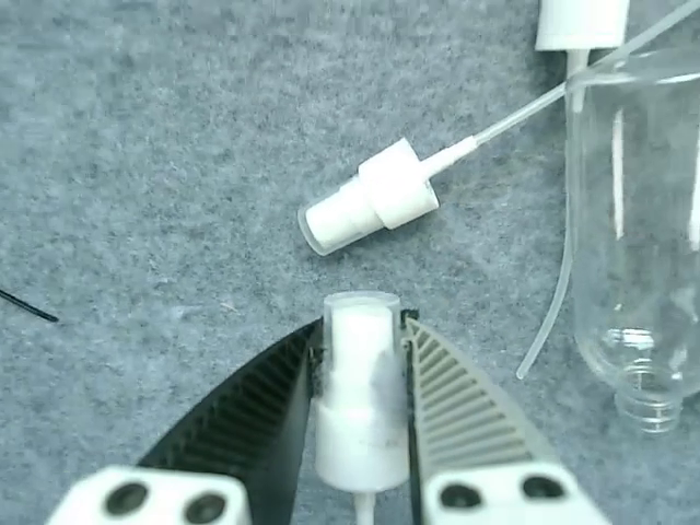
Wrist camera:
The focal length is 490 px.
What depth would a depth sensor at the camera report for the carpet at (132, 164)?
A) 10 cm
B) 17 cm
B
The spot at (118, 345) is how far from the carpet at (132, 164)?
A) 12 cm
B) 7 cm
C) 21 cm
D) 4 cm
B
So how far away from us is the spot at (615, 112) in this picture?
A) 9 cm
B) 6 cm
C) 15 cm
C
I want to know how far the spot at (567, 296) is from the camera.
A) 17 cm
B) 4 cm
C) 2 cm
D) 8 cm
A
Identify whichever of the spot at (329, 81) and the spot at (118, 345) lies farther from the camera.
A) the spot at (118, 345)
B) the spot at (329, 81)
A
